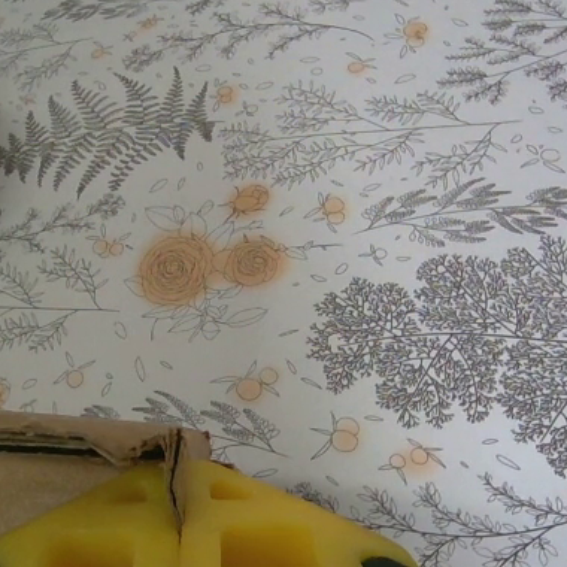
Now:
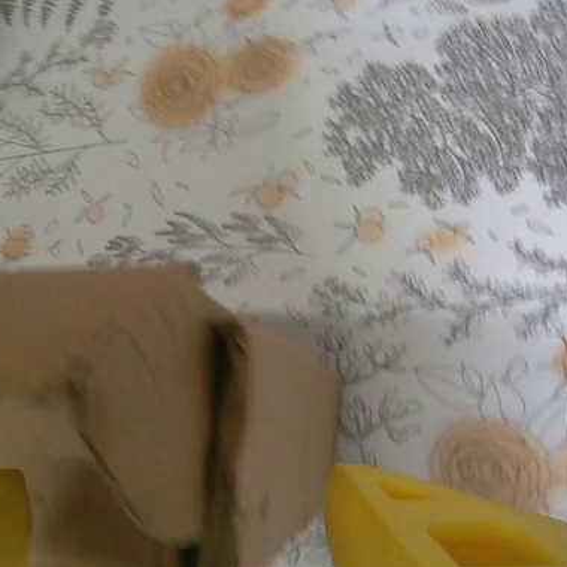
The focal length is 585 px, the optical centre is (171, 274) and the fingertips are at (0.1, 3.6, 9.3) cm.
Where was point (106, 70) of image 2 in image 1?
[108, 241]
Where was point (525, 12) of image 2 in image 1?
[495, 255]
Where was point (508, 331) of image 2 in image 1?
out of view
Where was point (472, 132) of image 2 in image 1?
[445, 356]
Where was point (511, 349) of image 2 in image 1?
out of view
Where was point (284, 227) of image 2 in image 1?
[261, 423]
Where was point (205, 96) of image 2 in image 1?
[198, 281]
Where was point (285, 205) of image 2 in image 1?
[265, 401]
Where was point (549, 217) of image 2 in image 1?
[518, 452]
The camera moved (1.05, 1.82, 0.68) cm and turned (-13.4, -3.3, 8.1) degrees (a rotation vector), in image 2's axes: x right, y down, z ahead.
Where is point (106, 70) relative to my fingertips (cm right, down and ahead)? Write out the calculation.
Match in image 1: (108, 241)
Lens distortion: small
With the camera's turn undone = (108, 241) rotated by (13.4, 3.3, -8.1) degrees = (126, 108)
Parallax in y = 108 - 70 = 38 px
Pixels from centre = 108 - 274 = -166 px
Depth = (focal length * move down - pixels from centre * move ahead) / parallax = (585 * 1.82 - (-166) * 0.68) / 38 = (1064.7 - (-112.88)) / 38 = 1177.58 / 38 = 31.0 cm
Right of the camera = (x - centre x) * depth / focal length = (106 - 171) * 31.0 / 585 = -3.4 cm
Down from the camera = (y - centre y) * depth / focal length = (70 - 274) * 31.0 / 585 = -10.8 cm
Offset = (right, down, depth) - fingertips = (-3.4, -10.8, 31.0) - (0.1, 3.6, 9.3) = (-3.5, -14.4, 21.7) cm
Between the fingers? no
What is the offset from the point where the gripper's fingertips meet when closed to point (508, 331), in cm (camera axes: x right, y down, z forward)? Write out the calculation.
Match in image 1: out of view, so can't triangulate
Depth ≈ 22.3 cm
Right of the camera ≈ 13.0 cm
Down from the camera ≈ 2.2 cm
Offset = (right, down, depth) - fingertips = (13.0, 2.2, 22.3) - (0.1, 3.6, 9.3) = (12.9, -1.4, 13.0) cm
Between the fingers? no
